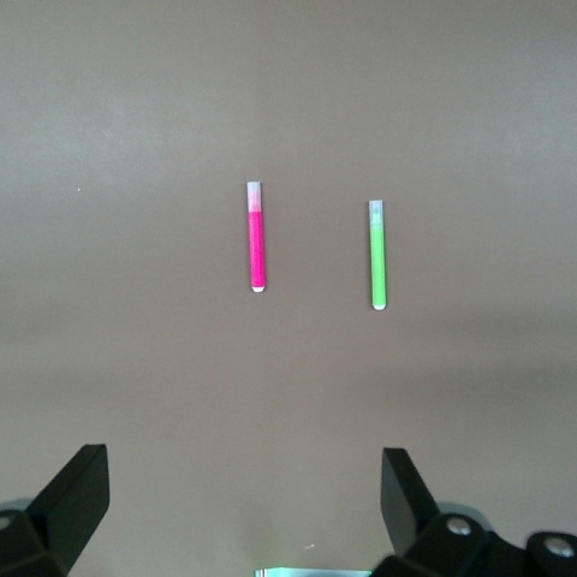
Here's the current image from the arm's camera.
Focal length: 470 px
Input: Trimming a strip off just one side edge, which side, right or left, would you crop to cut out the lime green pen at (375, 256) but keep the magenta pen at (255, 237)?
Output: right
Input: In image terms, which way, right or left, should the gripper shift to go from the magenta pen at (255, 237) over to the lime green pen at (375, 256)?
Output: right
